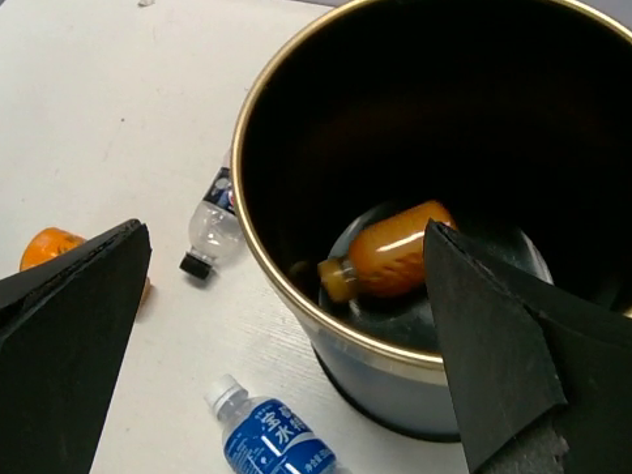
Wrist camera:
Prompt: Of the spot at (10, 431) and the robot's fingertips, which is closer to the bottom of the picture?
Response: the spot at (10, 431)

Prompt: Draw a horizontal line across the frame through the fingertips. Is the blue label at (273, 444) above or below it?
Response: below

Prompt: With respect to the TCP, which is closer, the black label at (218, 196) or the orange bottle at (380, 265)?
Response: the orange bottle

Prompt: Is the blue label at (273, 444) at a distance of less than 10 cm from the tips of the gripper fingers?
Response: no

